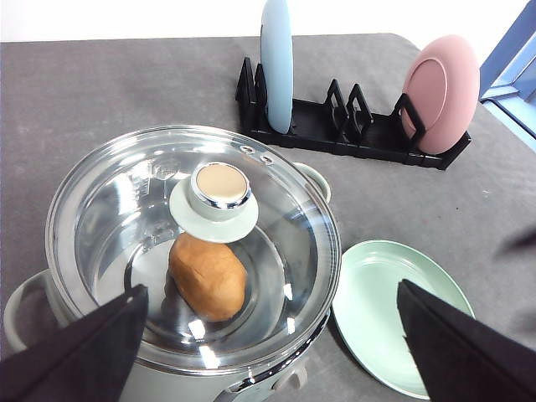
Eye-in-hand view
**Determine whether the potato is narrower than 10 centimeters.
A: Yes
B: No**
A

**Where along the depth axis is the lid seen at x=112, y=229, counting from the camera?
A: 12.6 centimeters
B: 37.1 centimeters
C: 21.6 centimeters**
B

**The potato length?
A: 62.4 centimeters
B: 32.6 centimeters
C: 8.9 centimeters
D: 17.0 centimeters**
C

